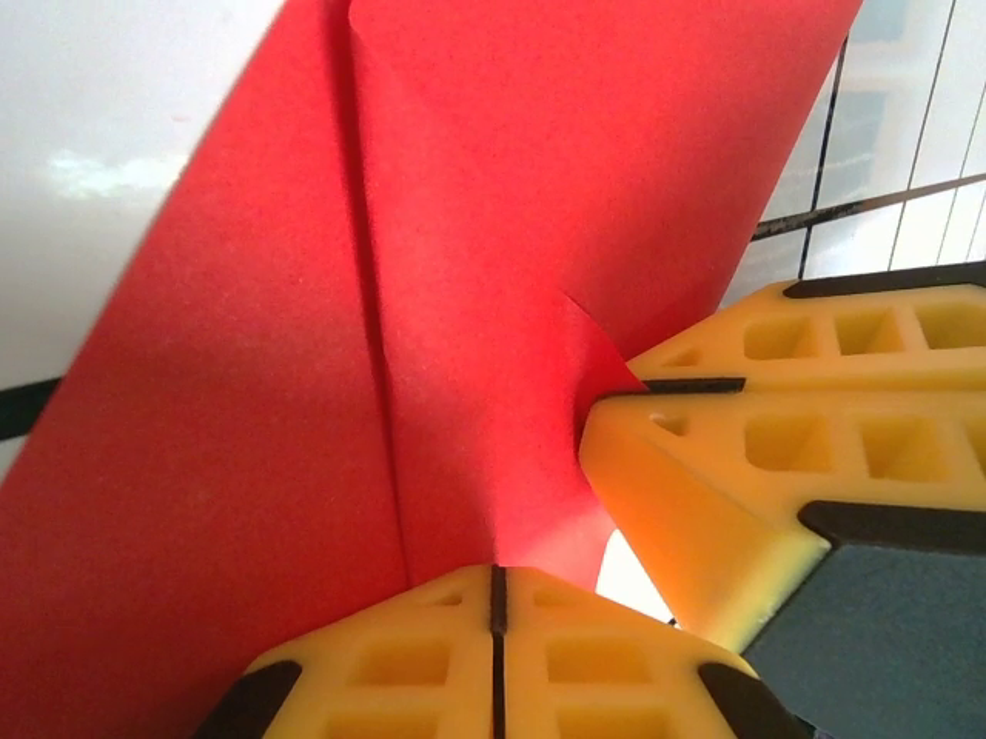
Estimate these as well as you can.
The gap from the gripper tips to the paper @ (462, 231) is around 5.6 cm.
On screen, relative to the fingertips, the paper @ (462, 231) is higher.
